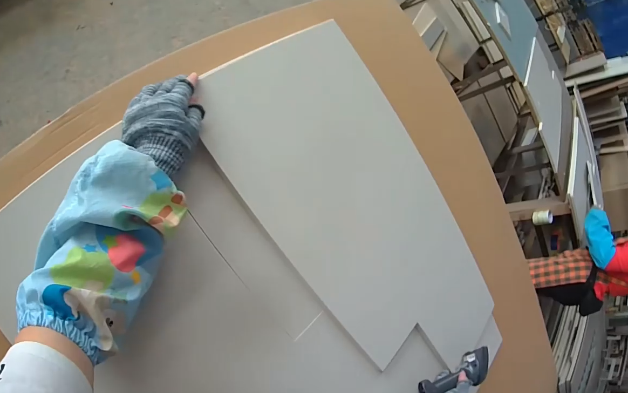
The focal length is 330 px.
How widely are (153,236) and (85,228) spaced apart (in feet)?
0.231

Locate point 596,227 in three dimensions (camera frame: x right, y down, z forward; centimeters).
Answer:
(127.7, 15.7, 108.4)

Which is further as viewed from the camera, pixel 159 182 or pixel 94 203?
pixel 159 182

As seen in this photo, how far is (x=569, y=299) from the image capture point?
4.188 feet

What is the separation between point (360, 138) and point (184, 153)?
28.5 centimetres

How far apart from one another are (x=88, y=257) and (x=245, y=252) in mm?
215

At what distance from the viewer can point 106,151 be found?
0.923 feet

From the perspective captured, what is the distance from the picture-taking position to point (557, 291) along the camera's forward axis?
1344 mm

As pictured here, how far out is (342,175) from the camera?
493 millimetres

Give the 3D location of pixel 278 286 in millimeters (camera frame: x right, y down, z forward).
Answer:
(-48, 121, 430)

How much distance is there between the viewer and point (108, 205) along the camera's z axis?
0.253m

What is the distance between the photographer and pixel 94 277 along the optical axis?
0.770ft

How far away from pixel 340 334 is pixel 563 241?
2334 millimetres

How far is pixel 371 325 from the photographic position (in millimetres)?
492

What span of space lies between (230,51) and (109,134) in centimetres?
23.5

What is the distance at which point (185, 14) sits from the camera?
4.123 feet

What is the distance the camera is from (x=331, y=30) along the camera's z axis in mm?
539

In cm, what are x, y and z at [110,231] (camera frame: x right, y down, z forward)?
(-19.1, 3.5, 26.7)

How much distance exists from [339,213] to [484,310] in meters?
0.489
